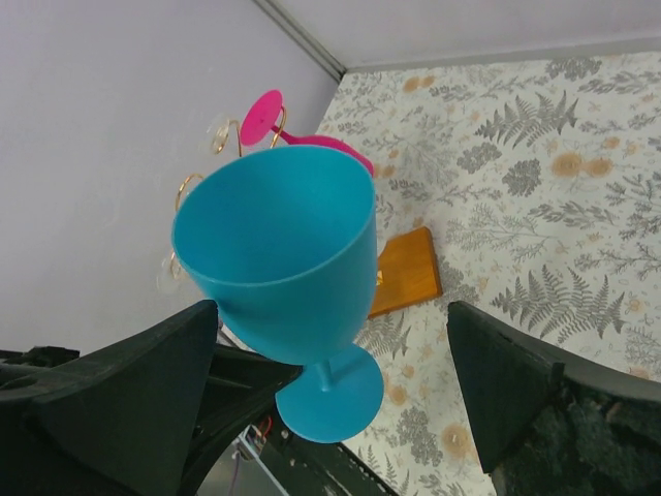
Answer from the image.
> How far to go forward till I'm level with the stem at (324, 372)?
About 0.027 m, forward only.
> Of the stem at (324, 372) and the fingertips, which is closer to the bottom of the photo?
The stem at (324, 372) is nearer the bottom of the photo than the fingertips.
